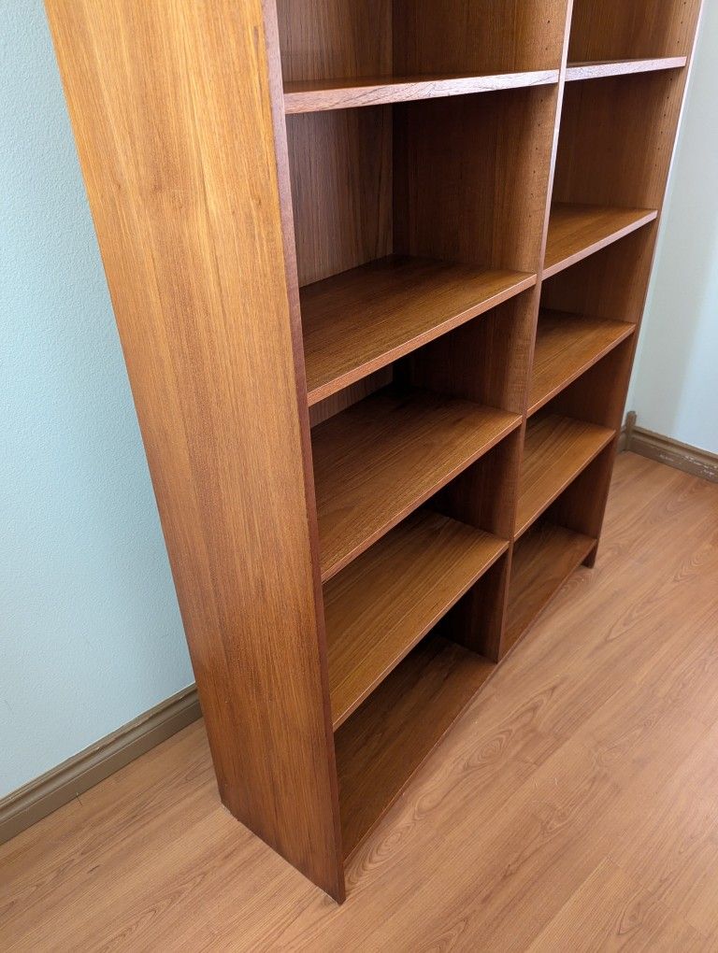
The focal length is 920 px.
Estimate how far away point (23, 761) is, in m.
1.782
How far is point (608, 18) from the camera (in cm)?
188.4
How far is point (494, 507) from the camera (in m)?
1.873
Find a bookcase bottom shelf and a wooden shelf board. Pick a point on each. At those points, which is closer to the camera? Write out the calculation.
Bookcase bottom shelf: at (401, 730), depth ≈ 193.4 cm
Wooden shelf board: at (400, 89), depth ≈ 122.8 cm
Depths: 122.8 < 193.4
Closer: wooden shelf board
